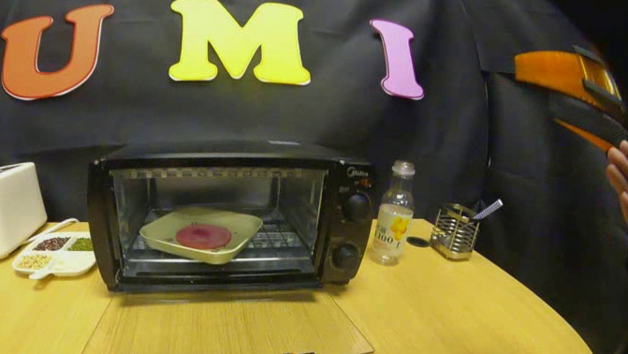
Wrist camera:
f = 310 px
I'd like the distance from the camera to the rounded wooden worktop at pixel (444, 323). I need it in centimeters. I'd estimate 33.1 cm.
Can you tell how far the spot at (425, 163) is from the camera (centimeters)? About 87.3 cm from the camera.
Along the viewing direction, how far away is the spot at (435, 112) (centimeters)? The spot at (435, 112) sits about 85.7 cm away.
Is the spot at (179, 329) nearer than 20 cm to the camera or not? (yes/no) no
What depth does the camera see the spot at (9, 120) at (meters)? I'd estimate 0.419 m.
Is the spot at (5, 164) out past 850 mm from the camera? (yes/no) no
